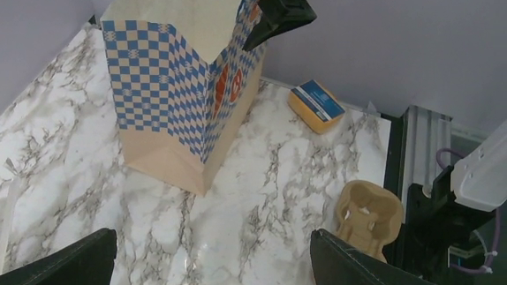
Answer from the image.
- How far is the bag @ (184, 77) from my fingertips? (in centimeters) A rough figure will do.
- Around 30cm to the bag @ (184, 77).
